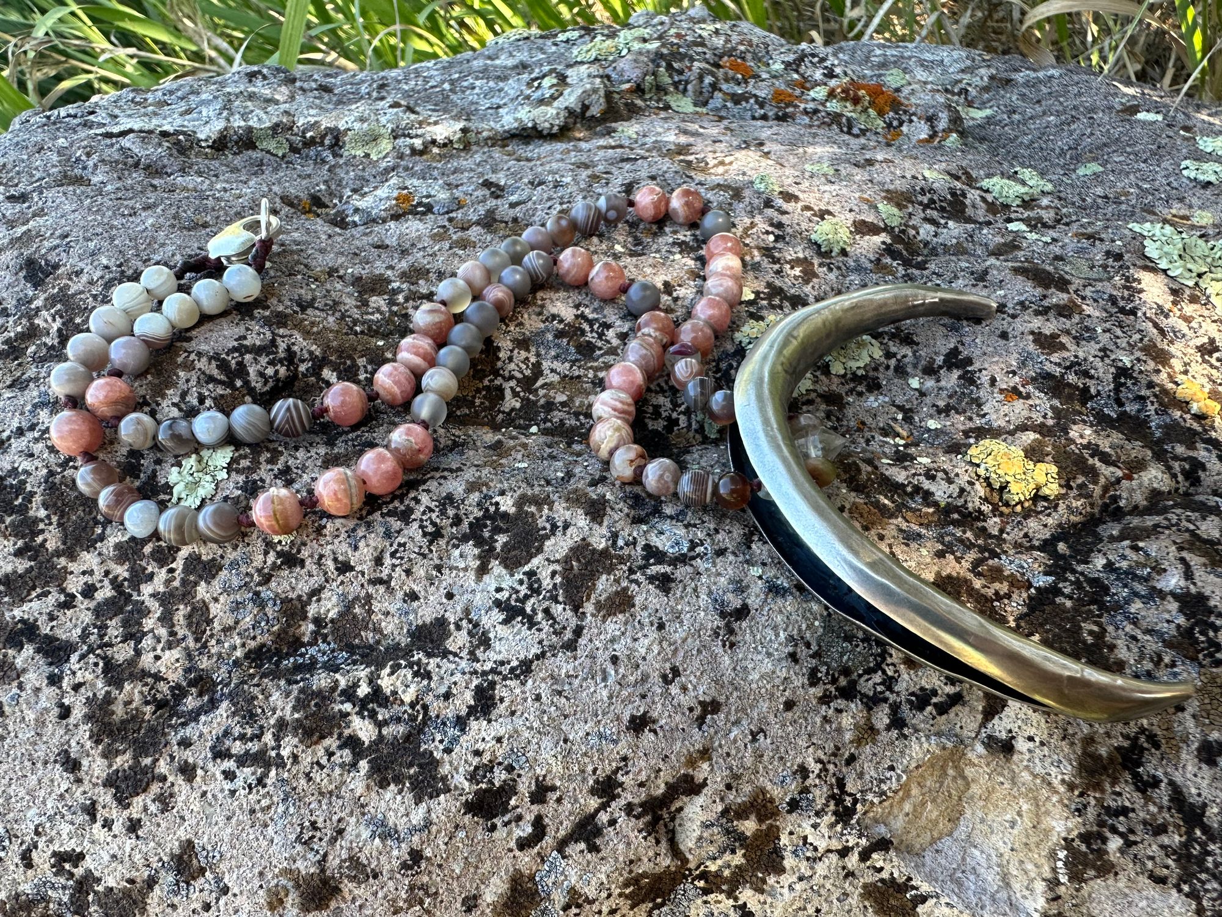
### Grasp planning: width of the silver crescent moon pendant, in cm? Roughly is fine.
6 cm.

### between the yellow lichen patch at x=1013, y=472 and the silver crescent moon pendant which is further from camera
The yellow lichen patch.

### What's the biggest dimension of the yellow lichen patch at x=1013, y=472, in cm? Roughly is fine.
2 cm.

